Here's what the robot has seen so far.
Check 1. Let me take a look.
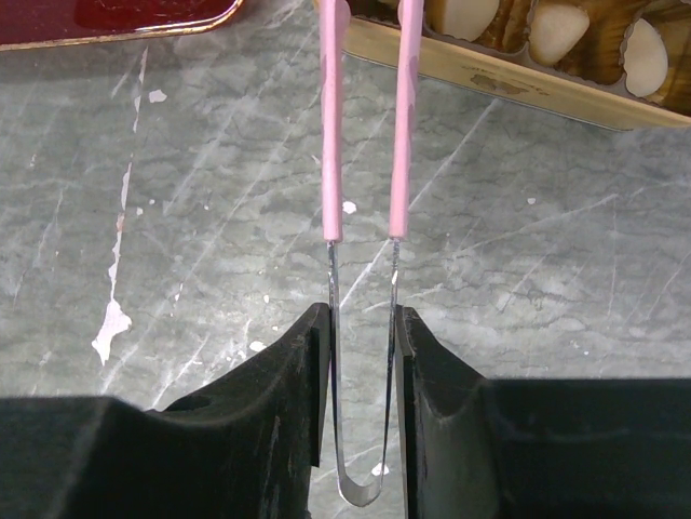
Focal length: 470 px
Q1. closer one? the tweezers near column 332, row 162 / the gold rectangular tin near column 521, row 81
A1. the tweezers

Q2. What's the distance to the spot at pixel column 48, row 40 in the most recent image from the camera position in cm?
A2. 23.6 cm

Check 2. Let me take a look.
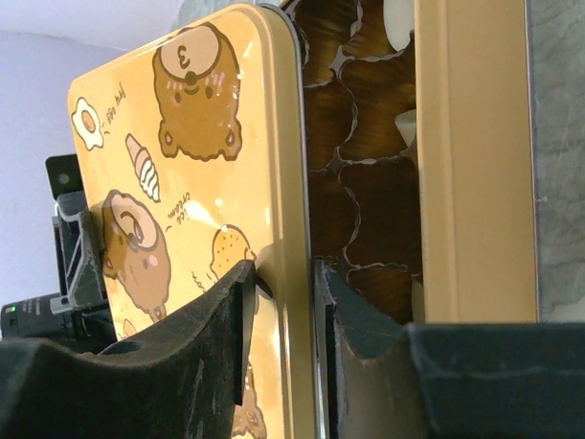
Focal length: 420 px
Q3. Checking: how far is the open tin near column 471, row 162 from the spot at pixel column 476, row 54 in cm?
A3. 3.8 cm

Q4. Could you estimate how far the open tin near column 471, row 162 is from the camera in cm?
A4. 14.0 cm

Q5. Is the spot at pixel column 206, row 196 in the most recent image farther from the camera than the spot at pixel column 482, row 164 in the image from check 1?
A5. no

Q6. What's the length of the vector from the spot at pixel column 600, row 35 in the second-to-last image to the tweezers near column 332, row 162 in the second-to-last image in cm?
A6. 15.6 cm

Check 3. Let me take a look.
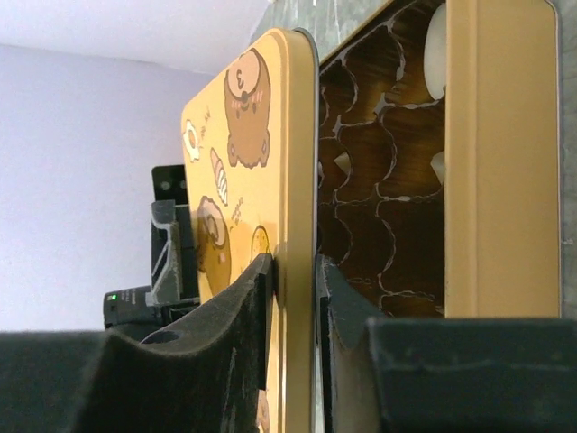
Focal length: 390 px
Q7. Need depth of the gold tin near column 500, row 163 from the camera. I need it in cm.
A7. 14.1 cm

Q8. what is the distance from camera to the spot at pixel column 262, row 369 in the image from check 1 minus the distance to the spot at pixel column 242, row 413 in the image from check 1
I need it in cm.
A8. 3.0 cm

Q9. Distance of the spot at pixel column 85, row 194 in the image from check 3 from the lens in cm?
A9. 80.5 cm

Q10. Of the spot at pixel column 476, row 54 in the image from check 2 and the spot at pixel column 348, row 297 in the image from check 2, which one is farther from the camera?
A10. the spot at pixel column 476, row 54 in the image from check 2

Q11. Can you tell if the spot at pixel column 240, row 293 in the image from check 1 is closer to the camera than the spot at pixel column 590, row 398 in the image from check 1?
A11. no

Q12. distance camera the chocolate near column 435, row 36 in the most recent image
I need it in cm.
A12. 16.6 cm

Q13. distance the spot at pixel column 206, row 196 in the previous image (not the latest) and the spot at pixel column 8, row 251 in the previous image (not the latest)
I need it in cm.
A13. 73.1 cm

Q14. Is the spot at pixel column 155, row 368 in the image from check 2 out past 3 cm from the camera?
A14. yes

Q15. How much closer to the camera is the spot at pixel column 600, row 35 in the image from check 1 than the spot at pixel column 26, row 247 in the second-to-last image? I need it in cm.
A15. 53.7 cm

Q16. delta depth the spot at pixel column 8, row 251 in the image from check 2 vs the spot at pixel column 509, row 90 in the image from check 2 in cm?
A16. 58.1 cm

